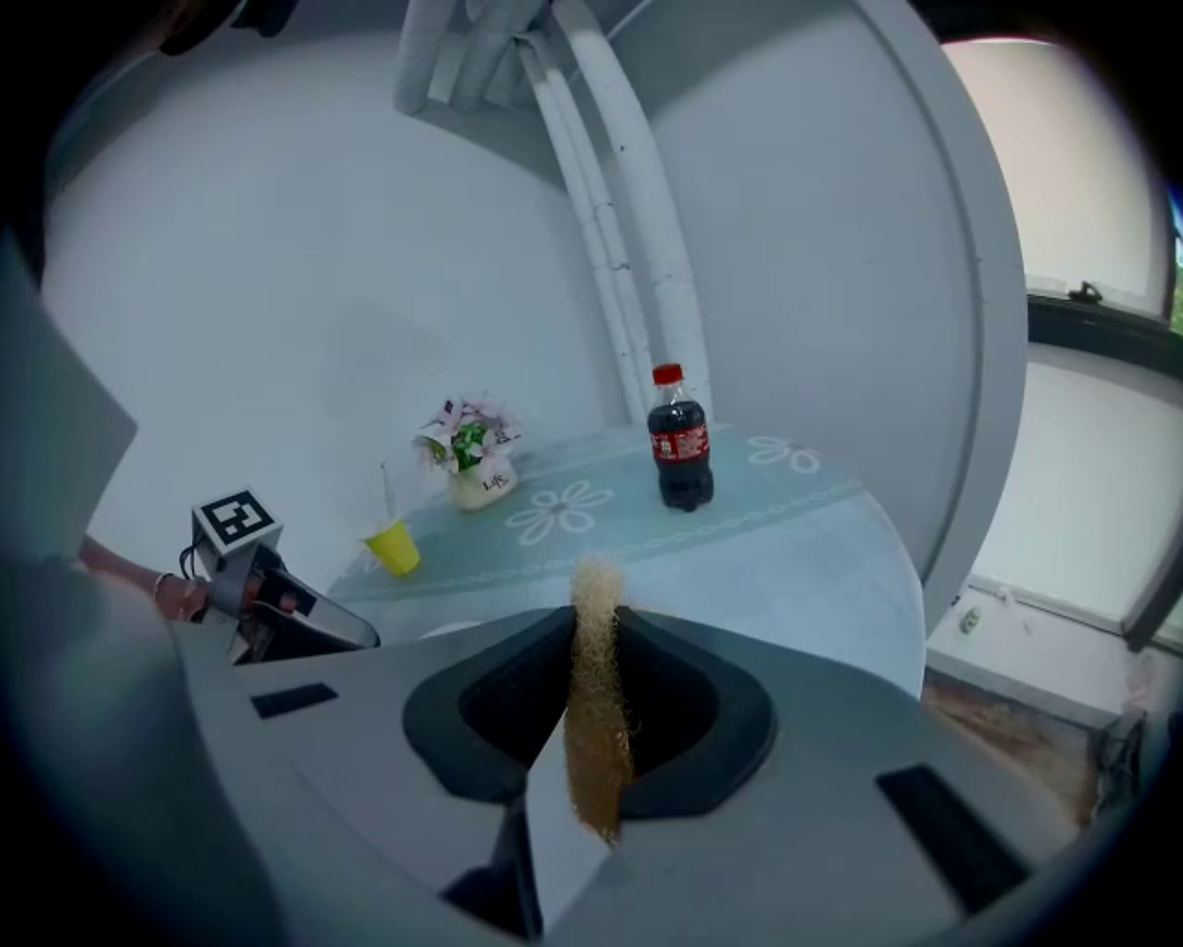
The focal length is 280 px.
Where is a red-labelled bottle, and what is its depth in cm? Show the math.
Pixel: (679, 439)
Edge pixels: (652, 442), (706, 433)
Size in pixels = sqrt((706 - 652)^2 + (442 - 433)^2) = 55 px
Real size: about 5.6 cm
Depth = focal length * real size / size in pixels = 280 * 5.6 / 55 = 28.5 cm
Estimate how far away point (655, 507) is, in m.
0.339
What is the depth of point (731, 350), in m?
0.577
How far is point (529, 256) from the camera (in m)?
0.768
